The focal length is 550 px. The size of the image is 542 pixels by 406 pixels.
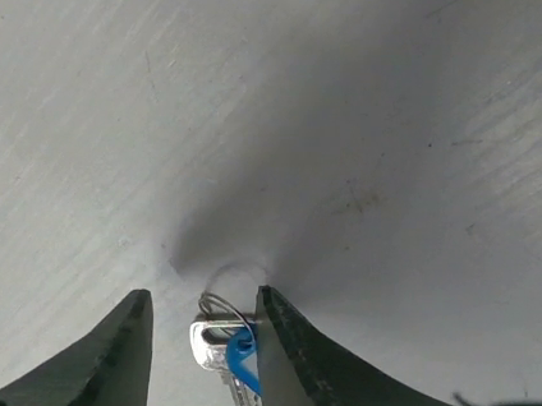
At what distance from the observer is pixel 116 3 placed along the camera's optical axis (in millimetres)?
125

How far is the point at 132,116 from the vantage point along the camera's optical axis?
13.7 centimetres

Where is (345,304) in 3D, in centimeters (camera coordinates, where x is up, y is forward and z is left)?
(-2.7, 14.7, -1.9)

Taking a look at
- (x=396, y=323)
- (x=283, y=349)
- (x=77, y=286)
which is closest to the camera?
(x=283, y=349)

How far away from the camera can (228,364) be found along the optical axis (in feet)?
0.526

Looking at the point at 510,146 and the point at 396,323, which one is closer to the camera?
the point at 510,146

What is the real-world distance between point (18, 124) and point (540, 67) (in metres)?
0.124

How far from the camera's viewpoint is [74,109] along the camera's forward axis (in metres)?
0.139

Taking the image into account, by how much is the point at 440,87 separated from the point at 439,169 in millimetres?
18

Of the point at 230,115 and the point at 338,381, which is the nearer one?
the point at 338,381

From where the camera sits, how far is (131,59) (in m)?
0.130

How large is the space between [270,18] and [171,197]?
0.170 ft

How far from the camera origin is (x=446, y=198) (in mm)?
128

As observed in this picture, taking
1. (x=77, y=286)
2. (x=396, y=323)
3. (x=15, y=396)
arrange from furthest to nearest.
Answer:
(x=77, y=286), (x=396, y=323), (x=15, y=396)

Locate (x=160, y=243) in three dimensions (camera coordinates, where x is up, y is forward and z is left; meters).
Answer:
(-0.011, 0.152, 0.031)

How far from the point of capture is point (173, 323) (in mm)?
164

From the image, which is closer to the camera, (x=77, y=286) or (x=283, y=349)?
(x=283, y=349)

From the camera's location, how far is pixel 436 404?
0.077 m

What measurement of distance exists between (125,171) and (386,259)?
0.231 ft

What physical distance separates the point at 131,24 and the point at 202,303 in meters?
0.078

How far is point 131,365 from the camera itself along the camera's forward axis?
0.342 feet

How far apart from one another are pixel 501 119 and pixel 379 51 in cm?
2.8

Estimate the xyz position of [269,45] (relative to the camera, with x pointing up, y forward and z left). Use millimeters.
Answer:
(34, 122, 1)
